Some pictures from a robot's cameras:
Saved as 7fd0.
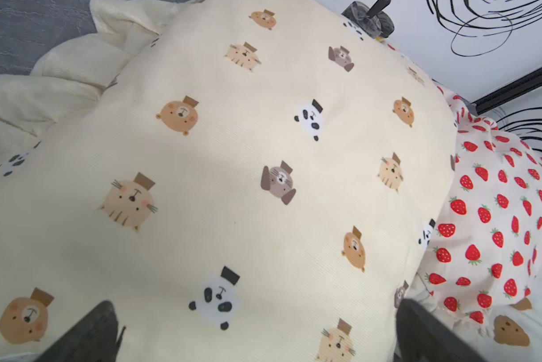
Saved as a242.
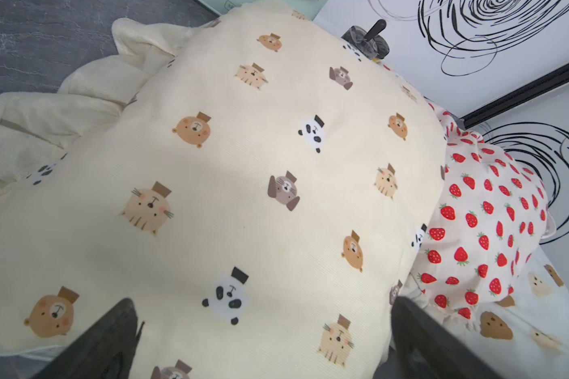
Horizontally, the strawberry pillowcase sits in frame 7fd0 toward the right.
